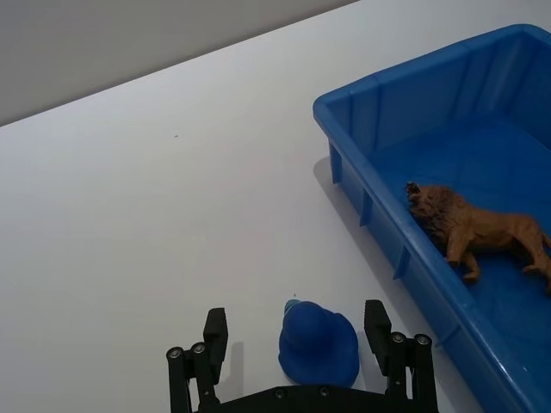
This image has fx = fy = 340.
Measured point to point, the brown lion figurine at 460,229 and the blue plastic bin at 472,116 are 14.0 centimeters apart.
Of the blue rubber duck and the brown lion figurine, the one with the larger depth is the brown lion figurine.
